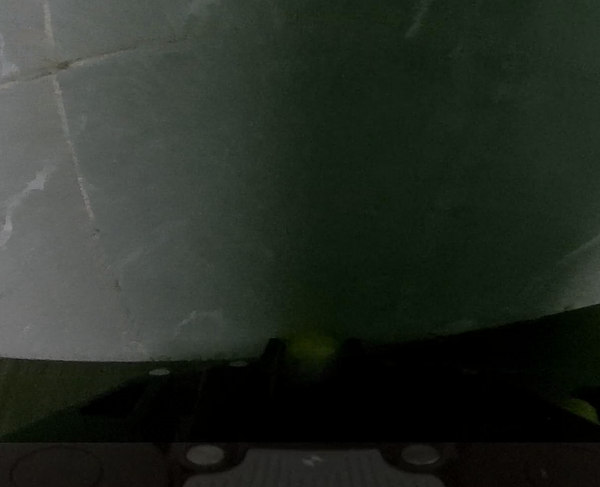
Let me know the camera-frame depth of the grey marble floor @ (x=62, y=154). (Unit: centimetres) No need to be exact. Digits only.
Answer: 9
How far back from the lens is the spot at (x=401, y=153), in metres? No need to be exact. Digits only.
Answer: 0.11
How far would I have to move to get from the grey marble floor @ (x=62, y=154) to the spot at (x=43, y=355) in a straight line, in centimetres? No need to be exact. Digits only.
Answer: 11
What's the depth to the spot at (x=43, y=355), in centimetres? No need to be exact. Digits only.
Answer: 14
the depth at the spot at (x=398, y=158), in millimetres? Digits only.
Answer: 109
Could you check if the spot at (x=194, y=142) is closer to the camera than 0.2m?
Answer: Yes.
